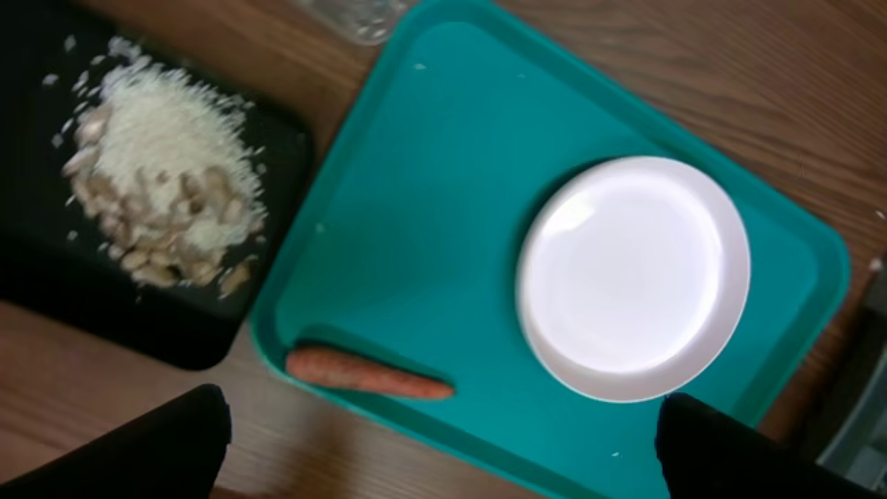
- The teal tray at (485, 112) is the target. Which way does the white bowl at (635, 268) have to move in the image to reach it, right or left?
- left
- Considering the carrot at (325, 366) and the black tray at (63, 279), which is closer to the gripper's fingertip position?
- the carrot
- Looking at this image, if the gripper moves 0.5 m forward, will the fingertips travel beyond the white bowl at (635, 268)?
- yep
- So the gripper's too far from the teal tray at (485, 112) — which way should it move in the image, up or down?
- up
